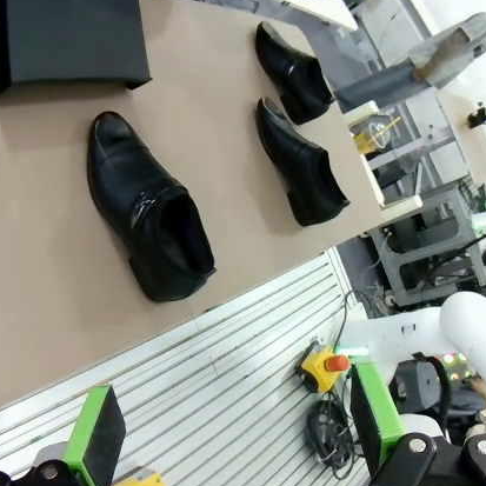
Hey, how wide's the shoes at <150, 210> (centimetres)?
10.5cm
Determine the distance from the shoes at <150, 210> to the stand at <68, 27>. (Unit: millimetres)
270mm
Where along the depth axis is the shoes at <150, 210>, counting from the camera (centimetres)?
49.4cm
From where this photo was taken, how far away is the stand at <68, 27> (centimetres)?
46.8cm
